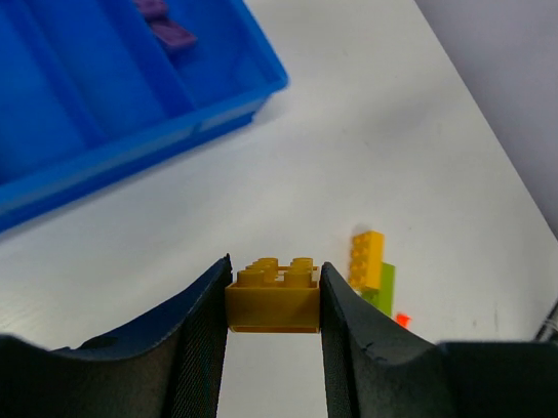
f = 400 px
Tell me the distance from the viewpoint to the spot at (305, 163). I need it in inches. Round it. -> About 18 inches
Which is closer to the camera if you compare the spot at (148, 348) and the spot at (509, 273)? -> The spot at (148, 348)
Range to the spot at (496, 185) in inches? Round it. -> About 25 inches
